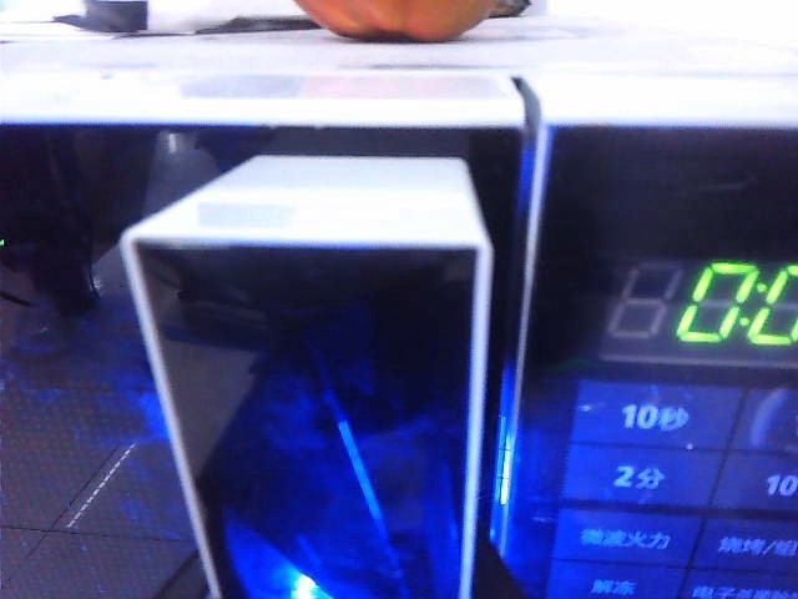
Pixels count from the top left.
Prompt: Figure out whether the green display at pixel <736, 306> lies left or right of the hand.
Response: right

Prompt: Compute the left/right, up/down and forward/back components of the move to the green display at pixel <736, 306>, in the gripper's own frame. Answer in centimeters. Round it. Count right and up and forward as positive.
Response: 6, 3, 2

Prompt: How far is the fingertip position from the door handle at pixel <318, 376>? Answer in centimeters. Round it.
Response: 5

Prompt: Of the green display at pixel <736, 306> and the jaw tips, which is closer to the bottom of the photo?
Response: the jaw tips

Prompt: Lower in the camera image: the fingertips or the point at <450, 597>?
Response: the point at <450, 597>

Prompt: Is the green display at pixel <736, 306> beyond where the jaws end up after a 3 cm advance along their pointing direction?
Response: no

